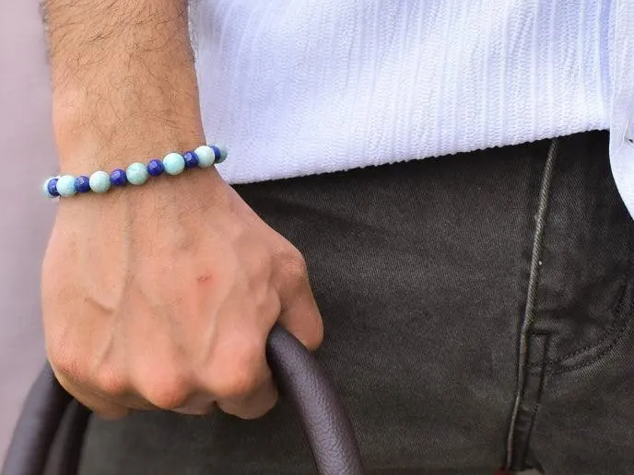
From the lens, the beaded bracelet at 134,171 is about 0.594 m away.
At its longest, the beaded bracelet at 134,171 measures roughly 0.070 m.
